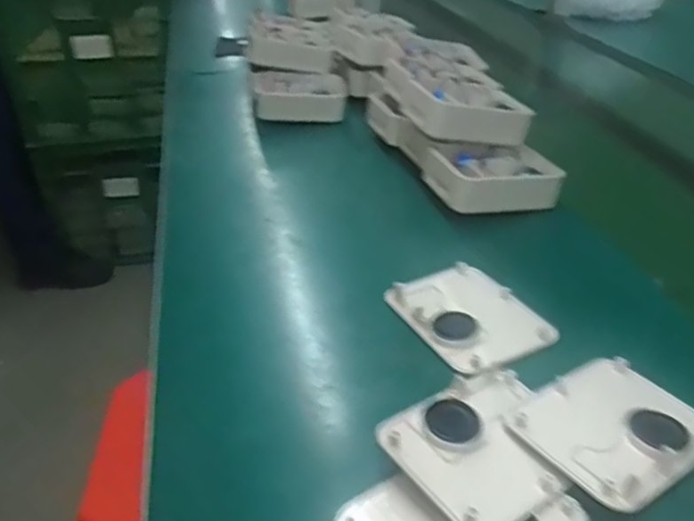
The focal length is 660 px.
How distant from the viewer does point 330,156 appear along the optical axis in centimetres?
98.5

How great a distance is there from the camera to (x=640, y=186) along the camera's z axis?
677mm

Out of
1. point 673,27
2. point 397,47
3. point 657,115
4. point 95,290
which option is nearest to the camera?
point 397,47

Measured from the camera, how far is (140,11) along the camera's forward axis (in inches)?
77.53

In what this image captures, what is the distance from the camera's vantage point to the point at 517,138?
0.756m

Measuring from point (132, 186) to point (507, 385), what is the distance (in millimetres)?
1642

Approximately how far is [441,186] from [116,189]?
1.424 m

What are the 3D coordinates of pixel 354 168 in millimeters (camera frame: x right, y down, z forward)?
(11, -137, 978)

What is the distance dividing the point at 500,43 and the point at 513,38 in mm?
33

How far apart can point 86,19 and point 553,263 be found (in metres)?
1.584

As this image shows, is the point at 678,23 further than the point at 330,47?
Yes

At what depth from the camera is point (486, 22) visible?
1619mm

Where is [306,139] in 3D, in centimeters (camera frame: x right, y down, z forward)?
(-6.0, -17.9, 97.8)

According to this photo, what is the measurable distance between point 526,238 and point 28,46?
1463 millimetres

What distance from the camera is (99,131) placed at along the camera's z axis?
5.917 feet

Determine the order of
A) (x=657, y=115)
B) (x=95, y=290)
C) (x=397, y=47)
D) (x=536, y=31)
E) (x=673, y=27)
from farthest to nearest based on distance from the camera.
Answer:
1. (x=95, y=290)
2. (x=536, y=31)
3. (x=673, y=27)
4. (x=657, y=115)
5. (x=397, y=47)

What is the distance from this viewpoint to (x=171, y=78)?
1183 mm

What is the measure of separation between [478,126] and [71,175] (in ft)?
4.659

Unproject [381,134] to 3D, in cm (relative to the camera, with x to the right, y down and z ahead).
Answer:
(4.6, -16.5, 86.5)

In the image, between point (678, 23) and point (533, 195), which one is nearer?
point (533, 195)

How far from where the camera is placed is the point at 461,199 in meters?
0.691

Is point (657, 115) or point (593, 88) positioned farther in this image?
point (593, 88)

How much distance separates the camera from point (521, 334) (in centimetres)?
53.9
